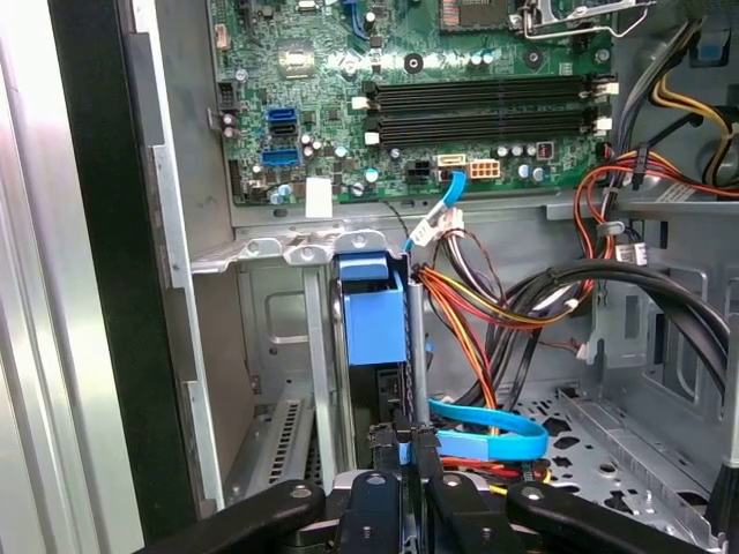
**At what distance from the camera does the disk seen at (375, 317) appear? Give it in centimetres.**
16.2

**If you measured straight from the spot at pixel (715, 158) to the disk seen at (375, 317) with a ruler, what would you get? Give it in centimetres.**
24.4

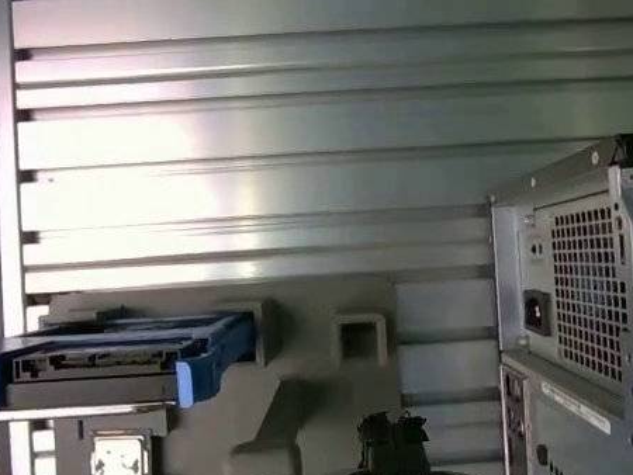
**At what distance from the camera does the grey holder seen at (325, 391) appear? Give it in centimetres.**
34.6

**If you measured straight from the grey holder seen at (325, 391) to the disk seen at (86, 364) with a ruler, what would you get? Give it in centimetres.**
17.4

